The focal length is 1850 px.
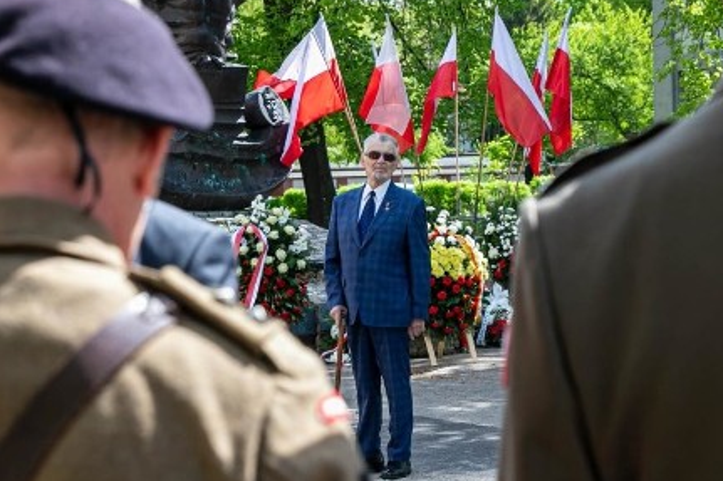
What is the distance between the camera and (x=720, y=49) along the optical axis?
907 inches

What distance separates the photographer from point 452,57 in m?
17.3

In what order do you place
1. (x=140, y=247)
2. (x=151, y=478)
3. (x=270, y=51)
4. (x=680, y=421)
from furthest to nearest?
(x=270, y=51), (x=140, y=247), (x=680, y=421), (x=151, y=478)

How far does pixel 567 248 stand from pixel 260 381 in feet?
1.91

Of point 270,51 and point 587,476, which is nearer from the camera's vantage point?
point 587,476

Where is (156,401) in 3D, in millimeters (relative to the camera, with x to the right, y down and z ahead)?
(-198, 156, 1799)

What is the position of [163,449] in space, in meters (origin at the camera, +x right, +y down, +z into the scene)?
(-0.19, 0.20, 1.79)

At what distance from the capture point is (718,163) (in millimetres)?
2259

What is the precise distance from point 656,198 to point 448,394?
1227 centimetres

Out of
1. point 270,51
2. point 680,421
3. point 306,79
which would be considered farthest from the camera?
point 270,51

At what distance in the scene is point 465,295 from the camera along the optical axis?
17.1 metres

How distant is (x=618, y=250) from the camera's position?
88.8 inches

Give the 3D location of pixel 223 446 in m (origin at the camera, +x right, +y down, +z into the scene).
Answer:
(-0.13, 0.20, 1.79)

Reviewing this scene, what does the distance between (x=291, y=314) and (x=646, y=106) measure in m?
41.5

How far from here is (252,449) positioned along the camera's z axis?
181cm

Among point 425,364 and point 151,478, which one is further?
point 425,364

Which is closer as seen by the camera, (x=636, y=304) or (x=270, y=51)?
(x=636, y=304)

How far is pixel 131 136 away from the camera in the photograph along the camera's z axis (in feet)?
6.39

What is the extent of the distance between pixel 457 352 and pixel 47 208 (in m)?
15.9

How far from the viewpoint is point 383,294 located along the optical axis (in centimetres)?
1048

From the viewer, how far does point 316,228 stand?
18.6m

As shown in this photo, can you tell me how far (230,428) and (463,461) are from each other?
30.5 feet

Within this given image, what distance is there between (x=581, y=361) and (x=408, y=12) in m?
27.5
